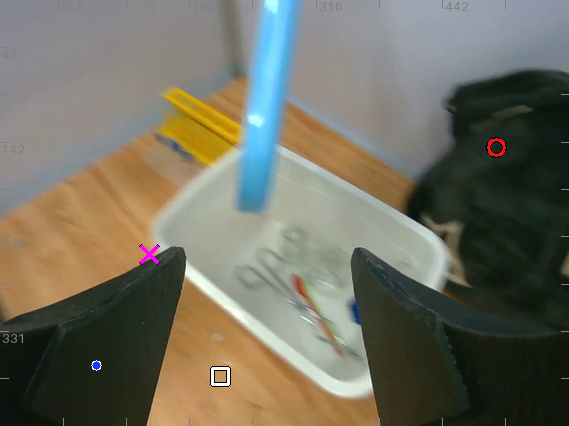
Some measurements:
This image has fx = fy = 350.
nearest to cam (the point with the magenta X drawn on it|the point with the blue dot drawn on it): the point with the blue dot drawn on it
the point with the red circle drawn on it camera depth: 421 millimeters
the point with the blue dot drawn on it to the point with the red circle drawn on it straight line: 473 millimeters
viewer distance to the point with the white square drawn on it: 502 millimeters
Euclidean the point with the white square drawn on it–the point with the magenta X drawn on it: 247 millimeters
